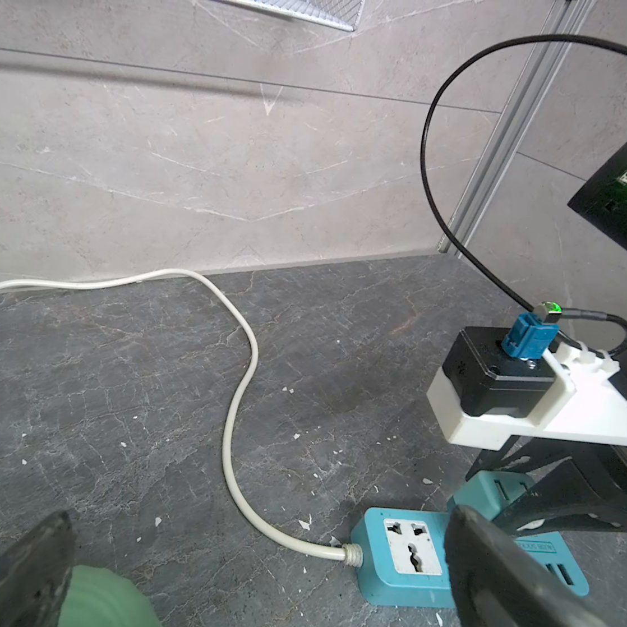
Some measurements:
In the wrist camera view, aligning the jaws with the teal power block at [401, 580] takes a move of nine centimetres to the right and seventeen centimetres down.
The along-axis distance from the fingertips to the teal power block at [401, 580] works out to nine centimetres.
